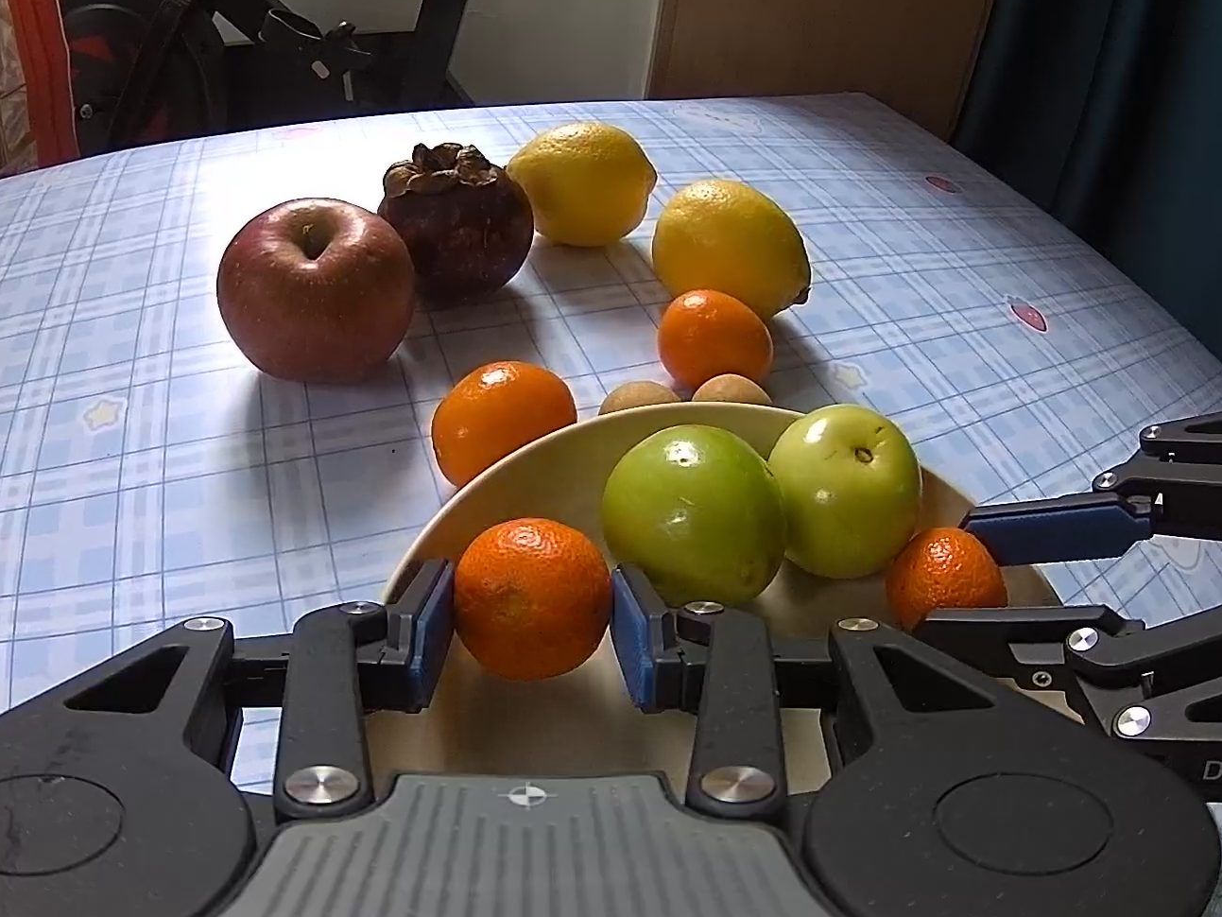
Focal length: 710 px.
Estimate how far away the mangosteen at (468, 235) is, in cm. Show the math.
True size ≈ 6.2 cm
Edge pixels: (420, 144), (497, 289)
Size in pixels = √((497 − 420)² + (289 − 144)²) = 164 px
Distance = focal length × true size / size in pixels = 710 × 6.2 / 164 = 26.8 cm
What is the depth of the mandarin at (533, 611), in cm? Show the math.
True size ≈ 3.5 cm
Edge pixels: (533, 517), (533, 681)
Size in pixels = 681 − 517 = 164 px
Distance = focal length × true size / size in pixels = 710 × 3.5 / 164 = 15.2 cm
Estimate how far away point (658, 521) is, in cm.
16.4
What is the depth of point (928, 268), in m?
0.34
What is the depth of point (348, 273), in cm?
20.8
